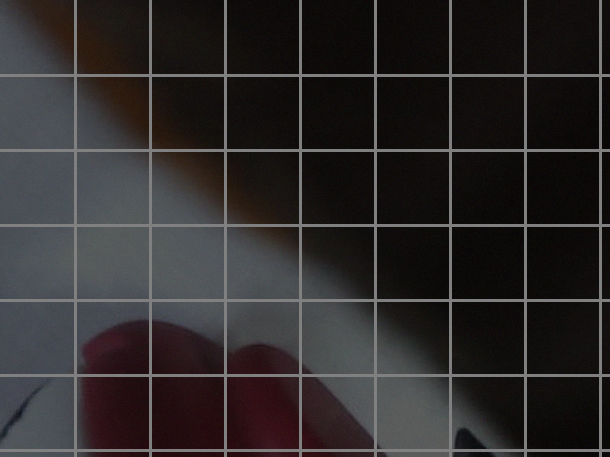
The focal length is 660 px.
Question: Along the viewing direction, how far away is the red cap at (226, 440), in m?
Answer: 0.092m

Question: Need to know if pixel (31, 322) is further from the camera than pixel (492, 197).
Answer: No

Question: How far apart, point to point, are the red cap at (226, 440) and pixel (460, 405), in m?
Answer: 0.070m

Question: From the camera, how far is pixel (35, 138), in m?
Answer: 0.133m

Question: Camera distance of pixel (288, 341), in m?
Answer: 0.140m

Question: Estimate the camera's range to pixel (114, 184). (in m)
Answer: 0.136m

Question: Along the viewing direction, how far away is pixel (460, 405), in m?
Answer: 0.147m

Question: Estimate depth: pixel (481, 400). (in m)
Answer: 0.148m

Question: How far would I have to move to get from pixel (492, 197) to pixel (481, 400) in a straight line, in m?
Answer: 0.044m

